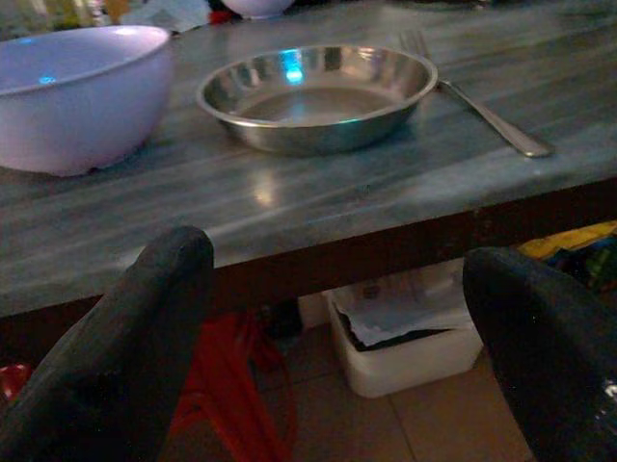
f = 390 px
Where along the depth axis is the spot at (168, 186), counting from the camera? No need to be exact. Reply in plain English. Along the camera's viewing axis, the spot at (168, 186) is 236 mm out.
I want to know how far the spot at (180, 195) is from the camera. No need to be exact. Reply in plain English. From where the picture was taken, the spot at (180, 195) is about 227 mm away.
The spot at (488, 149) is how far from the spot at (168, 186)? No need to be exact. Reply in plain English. The 3D distance between the spot at (168, 186) and the spot at (488, 149) comes to 194 mm.
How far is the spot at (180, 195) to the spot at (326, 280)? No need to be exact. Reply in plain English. The estimated distance from the spot at (326, 280) to the spot at (180, 195) is 97 mm.
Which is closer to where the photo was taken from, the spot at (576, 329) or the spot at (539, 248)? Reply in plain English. Between the spot at (576, 329) and the spot at (539, 248), the lens is nearest to the spot at (576, 329).
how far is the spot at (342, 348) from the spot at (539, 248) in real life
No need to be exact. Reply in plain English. The straight-line distance between the spot at (539, 248) and the spot at (342, 348) is 449 mm.
